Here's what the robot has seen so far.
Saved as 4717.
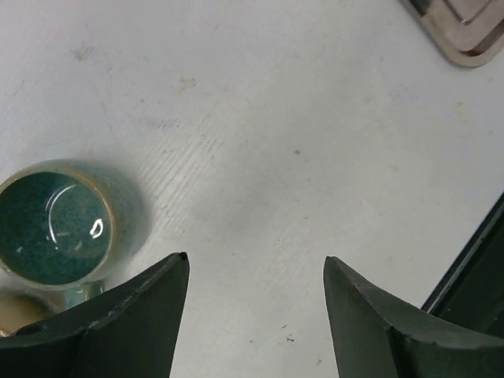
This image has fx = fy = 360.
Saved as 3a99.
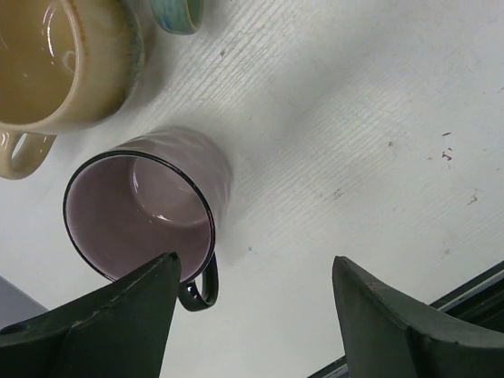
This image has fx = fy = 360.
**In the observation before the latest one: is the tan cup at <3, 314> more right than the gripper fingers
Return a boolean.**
false

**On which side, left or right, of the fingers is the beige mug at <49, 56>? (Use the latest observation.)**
Easy: left.

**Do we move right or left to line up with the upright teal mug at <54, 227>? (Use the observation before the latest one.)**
I'm going with left.

